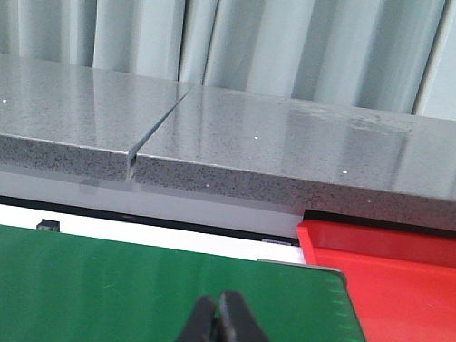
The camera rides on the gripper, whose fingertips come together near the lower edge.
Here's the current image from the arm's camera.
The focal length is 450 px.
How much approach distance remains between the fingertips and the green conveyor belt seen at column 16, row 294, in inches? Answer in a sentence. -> The forward distance from the fingertips along the tool axis to the green conveyor belt seen at column 16, row 294 is 6.6 in.
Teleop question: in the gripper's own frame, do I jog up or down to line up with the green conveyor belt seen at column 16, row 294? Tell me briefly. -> It's down.
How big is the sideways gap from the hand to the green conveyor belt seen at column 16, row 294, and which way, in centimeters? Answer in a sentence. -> I need to move sideways to line up with the green conveyor belt seen at column 16, row 294, and the move is 14.0 cm left.
